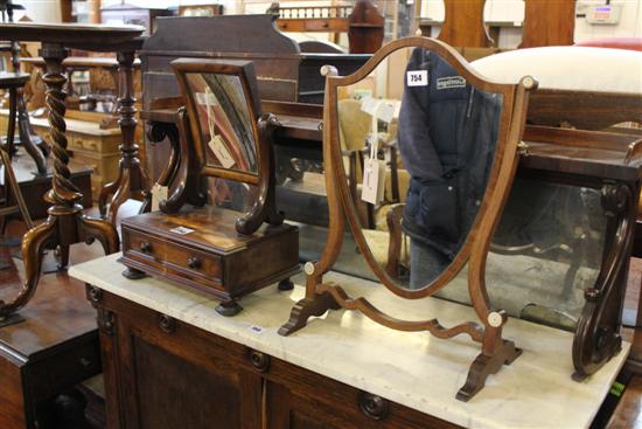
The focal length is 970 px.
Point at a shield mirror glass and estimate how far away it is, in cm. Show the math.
Pixel: (417, 160)
Endpoints: (414, 289), (419, 48)
Span in the image = √((419 − 414)² + (289 − 48)²) = 241 px
Actual span ≈ 42.0 cm
Distance from the camera = focal length × actual span / span in the image = 970 × 42.0 / 241 = 169.0 cm
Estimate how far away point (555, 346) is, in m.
1.70
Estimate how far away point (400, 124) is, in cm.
168.7
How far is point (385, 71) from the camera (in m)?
1.71
